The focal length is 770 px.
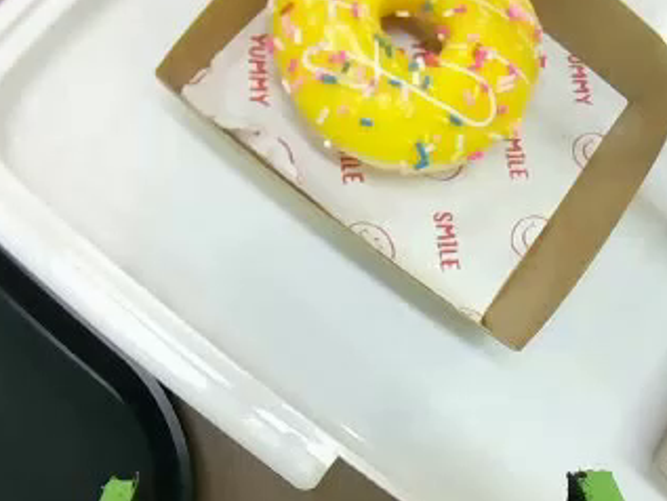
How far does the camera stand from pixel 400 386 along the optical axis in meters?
0.231

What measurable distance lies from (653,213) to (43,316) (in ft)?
0.662

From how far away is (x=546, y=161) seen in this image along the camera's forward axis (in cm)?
24.5

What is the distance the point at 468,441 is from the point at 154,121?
0.141 metres

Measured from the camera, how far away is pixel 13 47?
0.223 meters

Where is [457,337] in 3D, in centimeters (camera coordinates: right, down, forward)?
(3.8, 2.7, 23.5)

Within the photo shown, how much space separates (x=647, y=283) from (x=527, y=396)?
58mm

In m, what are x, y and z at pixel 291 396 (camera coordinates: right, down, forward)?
(-0.013, 0.043, 0.225)

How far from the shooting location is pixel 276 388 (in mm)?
225

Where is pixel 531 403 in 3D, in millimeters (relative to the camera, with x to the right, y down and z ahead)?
(61, 47, 228)

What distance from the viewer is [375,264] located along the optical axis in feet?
0.790

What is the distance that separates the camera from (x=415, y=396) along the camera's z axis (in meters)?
0.230

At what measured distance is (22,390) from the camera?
0.737 feet

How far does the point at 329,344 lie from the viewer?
0.234m

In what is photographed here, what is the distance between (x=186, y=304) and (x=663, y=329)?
154 mm

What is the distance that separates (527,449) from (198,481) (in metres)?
0.102

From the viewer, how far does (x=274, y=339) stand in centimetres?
22.9

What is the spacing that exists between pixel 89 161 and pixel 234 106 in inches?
1.96
